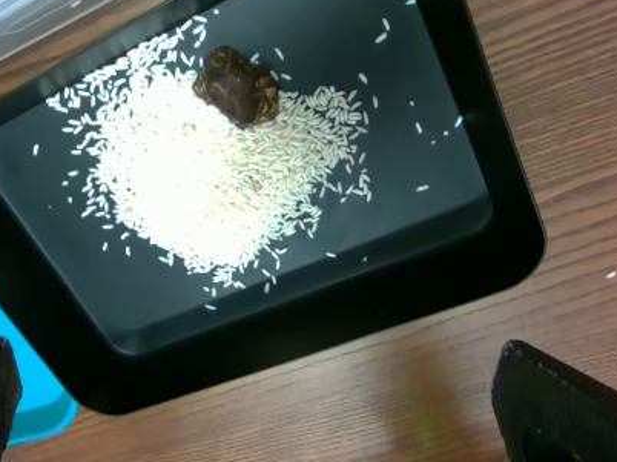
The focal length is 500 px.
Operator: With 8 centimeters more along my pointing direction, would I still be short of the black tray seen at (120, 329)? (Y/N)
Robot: Y
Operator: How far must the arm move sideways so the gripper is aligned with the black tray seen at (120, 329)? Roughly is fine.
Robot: 9 centimeters left
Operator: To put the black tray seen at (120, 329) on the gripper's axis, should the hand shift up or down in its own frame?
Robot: down
